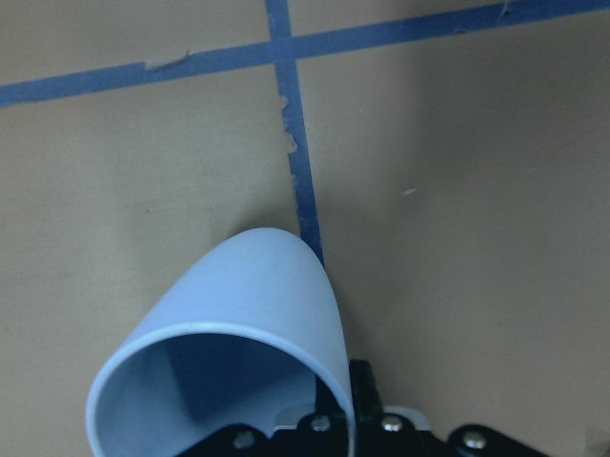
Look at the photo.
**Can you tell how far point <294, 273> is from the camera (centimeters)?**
~16.6 centimeters

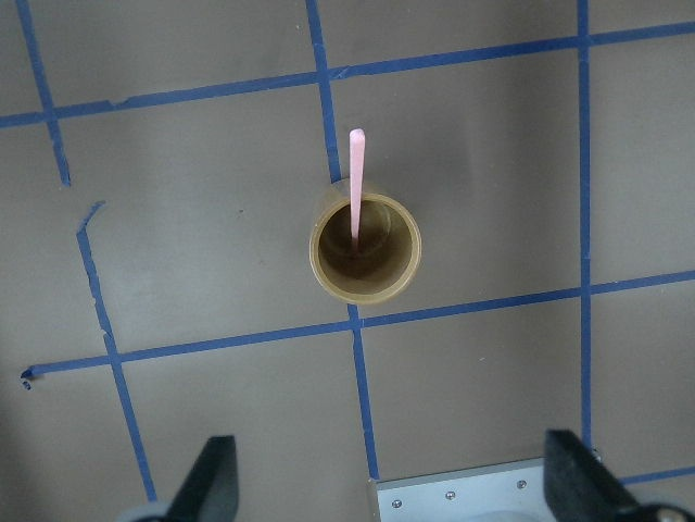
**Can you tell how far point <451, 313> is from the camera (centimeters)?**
~51.5 centimeters

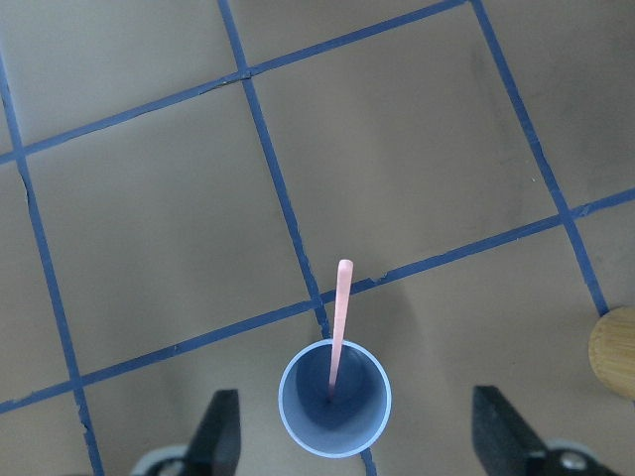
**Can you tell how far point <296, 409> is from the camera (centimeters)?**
~35.6 centimeters

